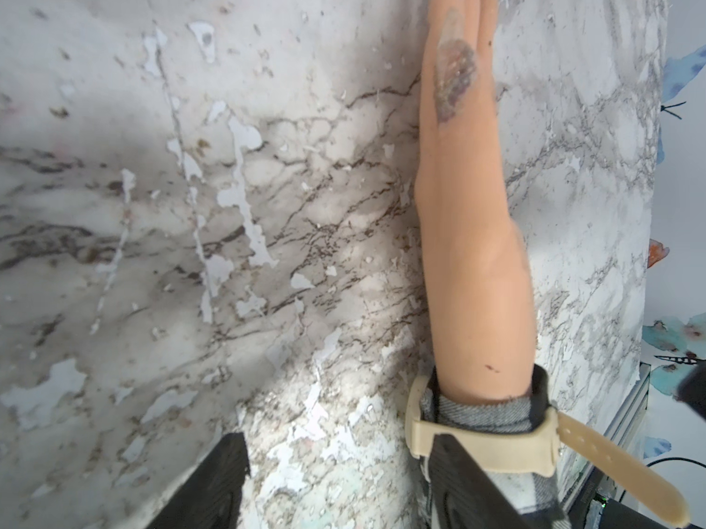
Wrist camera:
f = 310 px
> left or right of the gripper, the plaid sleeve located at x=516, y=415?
right
